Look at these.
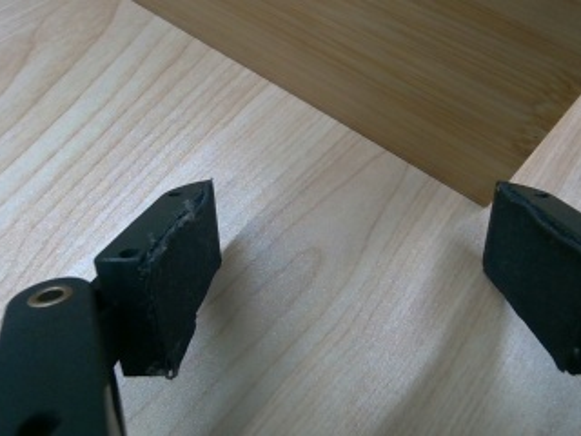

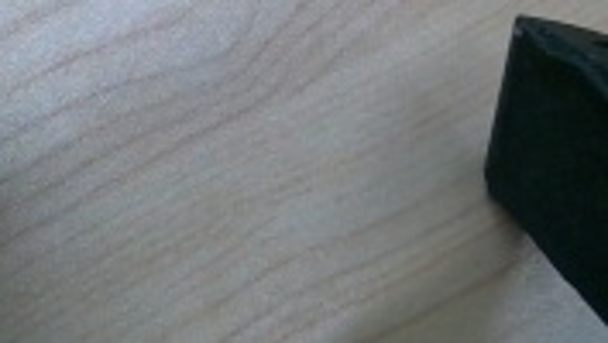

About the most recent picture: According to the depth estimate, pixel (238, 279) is 9.7 centimeters from the camera.
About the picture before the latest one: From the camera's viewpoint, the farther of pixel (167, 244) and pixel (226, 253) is pixel (226, 253).
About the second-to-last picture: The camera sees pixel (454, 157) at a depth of 9.8 centimeters.
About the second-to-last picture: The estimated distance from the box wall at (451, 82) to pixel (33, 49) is 13.9 centimeters.
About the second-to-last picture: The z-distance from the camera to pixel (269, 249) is 10.5 centimeters.
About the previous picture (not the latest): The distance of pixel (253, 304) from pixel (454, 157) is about 6.3 centimeters.
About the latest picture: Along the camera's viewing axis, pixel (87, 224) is 9.5 centimeters out.
